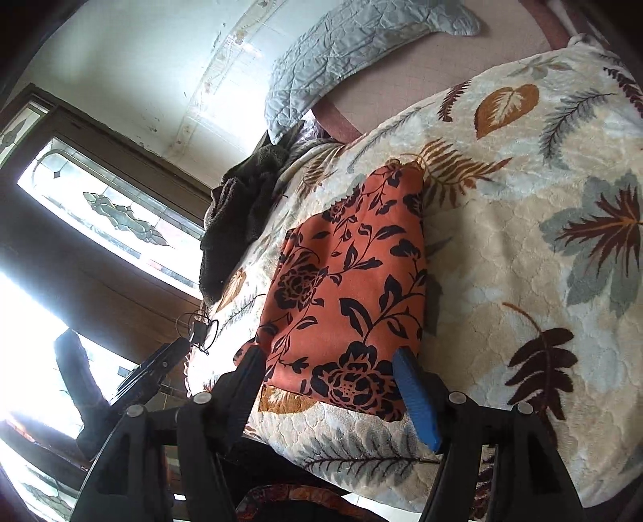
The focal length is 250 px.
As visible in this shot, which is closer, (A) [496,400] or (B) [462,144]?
(A) [496,400]

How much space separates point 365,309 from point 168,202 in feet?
4.27

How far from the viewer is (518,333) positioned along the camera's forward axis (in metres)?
0.14

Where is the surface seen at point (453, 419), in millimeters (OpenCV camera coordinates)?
(43, 46, 66)

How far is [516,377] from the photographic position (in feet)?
0.42

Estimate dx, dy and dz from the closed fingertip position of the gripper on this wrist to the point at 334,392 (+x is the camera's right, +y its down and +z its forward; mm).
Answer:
(6, 55, 62)

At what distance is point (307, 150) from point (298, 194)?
20.8 cm

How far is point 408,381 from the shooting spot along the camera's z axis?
9.6 centimetres

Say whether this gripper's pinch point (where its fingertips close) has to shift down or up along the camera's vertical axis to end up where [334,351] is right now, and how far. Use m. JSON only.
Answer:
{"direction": "down", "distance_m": 0.025}

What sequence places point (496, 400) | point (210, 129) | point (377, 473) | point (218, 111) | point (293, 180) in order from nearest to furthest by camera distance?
point (496, 400) → point (377, 473) → point (293, 180) → point (218, 111) → point (210, 129)

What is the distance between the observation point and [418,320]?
19.5 centimetres

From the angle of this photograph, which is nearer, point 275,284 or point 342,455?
point 342,455

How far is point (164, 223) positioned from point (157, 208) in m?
0.10

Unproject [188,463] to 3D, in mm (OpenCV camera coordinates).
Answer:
(-37, 49, 45)

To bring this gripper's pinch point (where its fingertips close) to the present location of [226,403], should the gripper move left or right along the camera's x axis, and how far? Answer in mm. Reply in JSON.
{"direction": "left", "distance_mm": 37}

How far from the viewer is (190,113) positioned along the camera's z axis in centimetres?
85.9

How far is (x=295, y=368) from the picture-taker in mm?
230

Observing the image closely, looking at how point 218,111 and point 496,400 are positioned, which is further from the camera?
point 218,111

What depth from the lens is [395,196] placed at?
0.835 feet

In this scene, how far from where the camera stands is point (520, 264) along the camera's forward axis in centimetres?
16.4

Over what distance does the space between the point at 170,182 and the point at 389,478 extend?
4.854 ft

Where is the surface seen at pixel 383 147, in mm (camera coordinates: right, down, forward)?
(114, -267, 428)

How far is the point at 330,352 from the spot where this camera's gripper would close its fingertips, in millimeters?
92

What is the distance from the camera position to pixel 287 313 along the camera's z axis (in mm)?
306

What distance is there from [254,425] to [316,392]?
0.692 feet

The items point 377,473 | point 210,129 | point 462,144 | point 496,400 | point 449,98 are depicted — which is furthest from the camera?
point 210,129

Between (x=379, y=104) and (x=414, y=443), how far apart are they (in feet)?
2.21
